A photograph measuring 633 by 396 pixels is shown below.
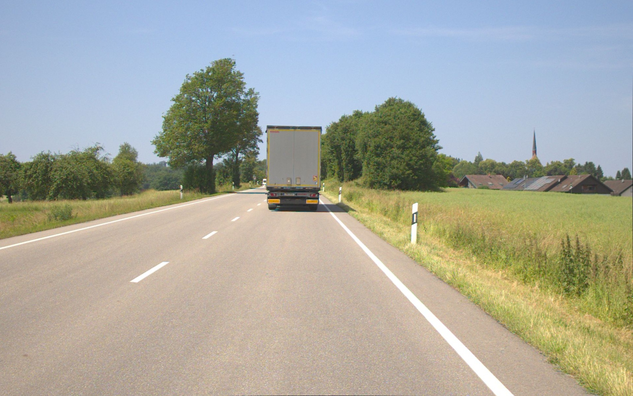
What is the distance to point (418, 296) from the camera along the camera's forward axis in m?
14.7

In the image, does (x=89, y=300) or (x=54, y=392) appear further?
(x=89, y=300)

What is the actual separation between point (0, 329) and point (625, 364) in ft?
19.8

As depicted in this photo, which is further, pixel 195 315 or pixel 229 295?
pixel 229 295

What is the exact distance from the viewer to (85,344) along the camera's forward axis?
10.3 meters

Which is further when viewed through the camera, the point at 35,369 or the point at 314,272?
the point at 314,272

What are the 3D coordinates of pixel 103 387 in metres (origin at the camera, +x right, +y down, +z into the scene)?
(-1.54, 1.40, 8.26)

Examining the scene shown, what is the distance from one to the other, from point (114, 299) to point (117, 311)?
1426mm

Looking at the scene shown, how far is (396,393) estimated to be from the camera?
8.15 metres

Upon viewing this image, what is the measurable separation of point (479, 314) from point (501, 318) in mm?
416

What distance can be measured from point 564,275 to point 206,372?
1096 cm

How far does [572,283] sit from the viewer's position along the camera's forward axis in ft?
55.1

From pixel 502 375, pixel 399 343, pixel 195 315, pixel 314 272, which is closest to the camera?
pixel 502 375

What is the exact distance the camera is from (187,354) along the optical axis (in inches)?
386

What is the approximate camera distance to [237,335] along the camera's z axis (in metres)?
10.9

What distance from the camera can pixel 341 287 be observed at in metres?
15.9

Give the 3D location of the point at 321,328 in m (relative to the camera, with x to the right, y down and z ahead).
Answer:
(0.08, 1.37, 11.56)

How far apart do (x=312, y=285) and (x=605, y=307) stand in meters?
4.07

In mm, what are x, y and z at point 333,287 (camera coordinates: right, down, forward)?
(268, 1318, 15990)

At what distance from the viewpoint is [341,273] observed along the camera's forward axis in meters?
18.2

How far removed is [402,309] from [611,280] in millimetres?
4052

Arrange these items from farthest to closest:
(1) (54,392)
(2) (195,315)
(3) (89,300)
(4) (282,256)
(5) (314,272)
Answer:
(4) (282,256) → (5) (314,272) → (3) (89,300) → (2) (195,315) → (1) (54,392)

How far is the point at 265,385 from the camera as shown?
836 centimetres
